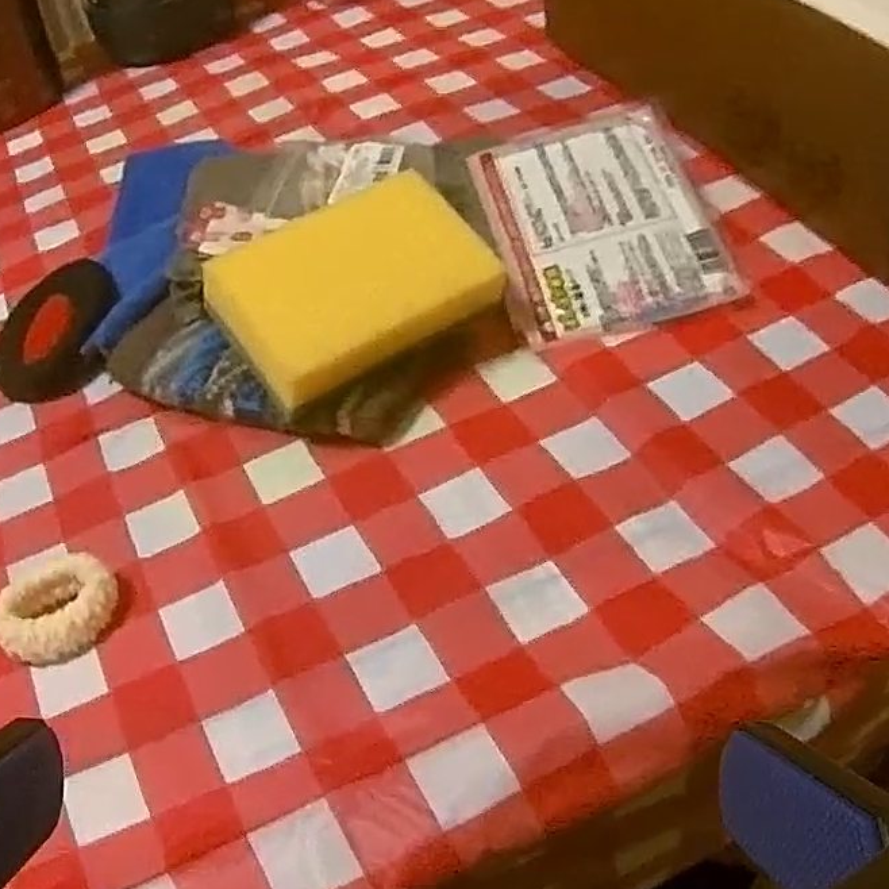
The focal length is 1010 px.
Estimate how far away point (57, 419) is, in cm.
45.7
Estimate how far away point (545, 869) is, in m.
0.325
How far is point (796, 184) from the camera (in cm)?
45.6
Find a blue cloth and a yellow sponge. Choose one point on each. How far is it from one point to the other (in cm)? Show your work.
Blue cloth: pixel (157, 177), depth ≈ 55.4 cm
Yellow sponge: pixel (360, 281), depth ≈ 40.3 cm
Offset across the image ≈ 15.6 cm
Depth offset = 55.4 - 40.3 = 15.1 cm
Distance = √(offset across the image² + depth offset²) = √(15.6² + 15.1²) = 21.7 cm
